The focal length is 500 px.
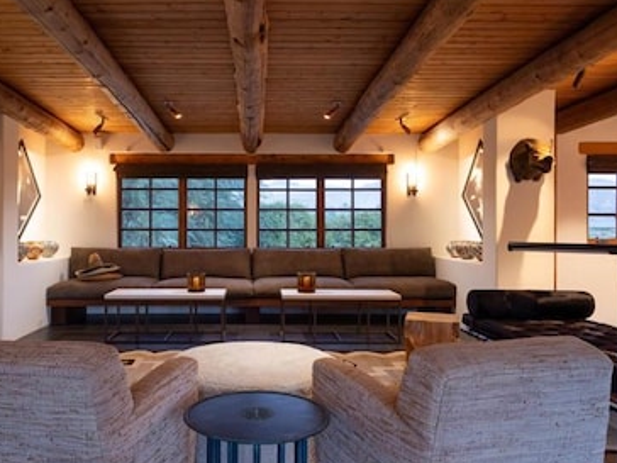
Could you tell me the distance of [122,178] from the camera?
6.46 meters

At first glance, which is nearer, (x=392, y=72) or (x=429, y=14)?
(x=429, y=14)

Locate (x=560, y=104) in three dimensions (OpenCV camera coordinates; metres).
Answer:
(2.73, -1.40, 5.84)

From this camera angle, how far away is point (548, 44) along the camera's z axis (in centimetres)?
392

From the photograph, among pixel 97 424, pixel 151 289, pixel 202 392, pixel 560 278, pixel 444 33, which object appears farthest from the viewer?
pixel 560 278

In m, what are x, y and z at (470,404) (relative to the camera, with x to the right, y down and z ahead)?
(0.41, 0.45, 1.35)

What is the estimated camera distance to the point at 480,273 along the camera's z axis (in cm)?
536

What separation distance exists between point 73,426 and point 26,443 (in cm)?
15

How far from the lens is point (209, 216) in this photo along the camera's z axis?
6.69 meters

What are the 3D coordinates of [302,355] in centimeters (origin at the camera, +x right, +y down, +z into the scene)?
(-4, 68, 276)

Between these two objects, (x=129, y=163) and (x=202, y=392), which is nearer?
(x=202, y=392)

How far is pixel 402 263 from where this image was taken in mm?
6571

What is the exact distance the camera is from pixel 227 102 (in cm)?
520

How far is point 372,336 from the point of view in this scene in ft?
17.1

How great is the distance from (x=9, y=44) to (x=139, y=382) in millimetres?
3092

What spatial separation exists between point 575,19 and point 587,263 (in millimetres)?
3265

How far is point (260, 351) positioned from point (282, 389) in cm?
58

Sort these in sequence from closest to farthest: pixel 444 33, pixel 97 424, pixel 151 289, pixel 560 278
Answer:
pixel 97 424, pixel 444 33, pixel 151 289, pixel 560 278

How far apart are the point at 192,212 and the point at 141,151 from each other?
104 centimetres

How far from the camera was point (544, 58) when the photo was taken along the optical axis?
3968mm

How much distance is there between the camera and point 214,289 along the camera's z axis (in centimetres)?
531

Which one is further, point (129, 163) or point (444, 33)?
point (129, 163)

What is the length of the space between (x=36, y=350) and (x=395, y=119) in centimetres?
527
